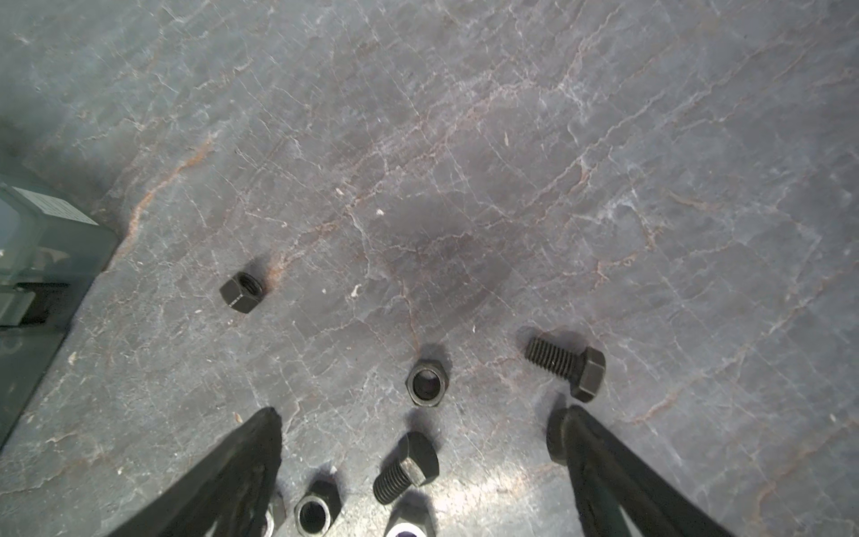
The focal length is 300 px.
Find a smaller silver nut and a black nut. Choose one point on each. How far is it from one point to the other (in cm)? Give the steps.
Smaller silver nut: at (427, 377), depth ≈ 16.5 cm
Black nut: at (243, 289), depth ≈ 17.1 cm
Gap in the image plane ≈ 11.4 cm
Depth gap = 17.1 - 16.5 = 0.6 cm
Distance = sqrt(gap in the image plane^2 + depth gap^2) = sqrt(11.4^2 + 0.6^2) = 11.4 cm
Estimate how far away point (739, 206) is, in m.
0.158
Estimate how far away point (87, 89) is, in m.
0.228
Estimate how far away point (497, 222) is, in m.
0.174
